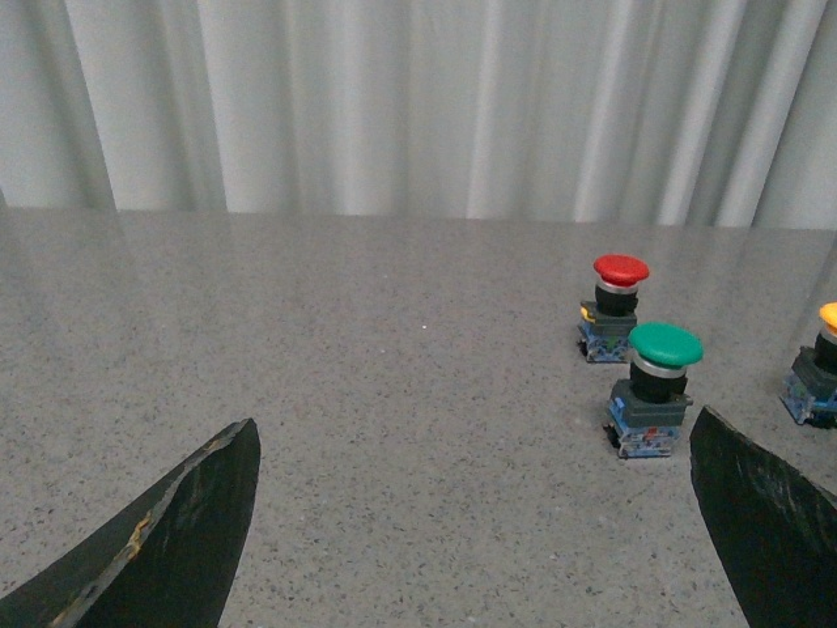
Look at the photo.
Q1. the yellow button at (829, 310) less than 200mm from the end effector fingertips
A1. No.

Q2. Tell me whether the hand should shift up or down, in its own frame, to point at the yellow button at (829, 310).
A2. Down.

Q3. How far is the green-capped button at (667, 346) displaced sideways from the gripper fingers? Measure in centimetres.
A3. 12.2cm to the right.

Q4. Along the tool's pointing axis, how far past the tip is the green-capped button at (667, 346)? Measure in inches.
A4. 6.0in.

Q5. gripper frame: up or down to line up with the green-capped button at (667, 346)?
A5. Down.

